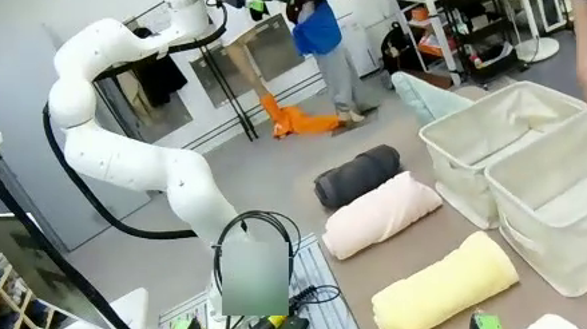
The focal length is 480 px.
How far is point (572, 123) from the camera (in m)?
0.776
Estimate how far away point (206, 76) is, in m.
4.139
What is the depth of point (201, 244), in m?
3.072
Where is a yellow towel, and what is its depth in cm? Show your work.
Pixel: (476, 270)
Edges: (428, 268), (456, 313)
Size in the image = √((456 - 428)² + (313 - 268)²) = 53 px
True size ≈ 8.1 cm
Depth = focal length × true size / size in the image = 480 × 8.1 / 53 = 73.4 cm
